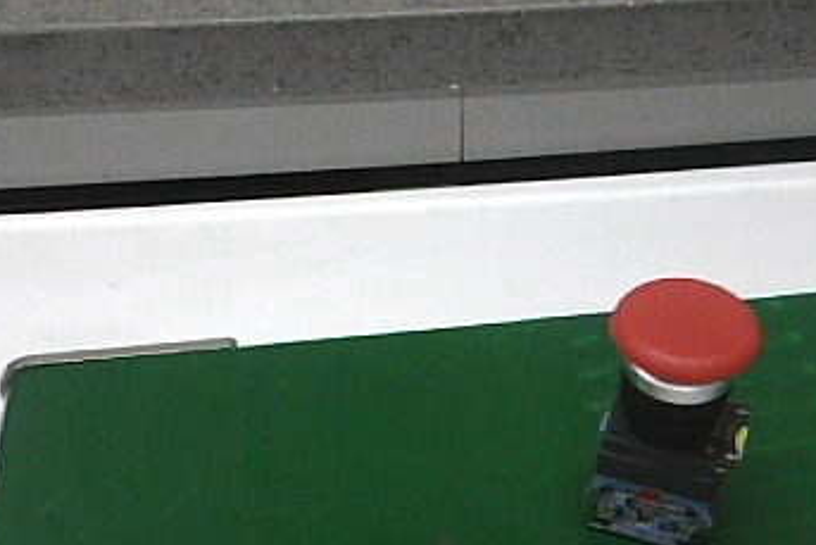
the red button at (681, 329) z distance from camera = 300 mm
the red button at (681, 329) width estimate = 38 mm
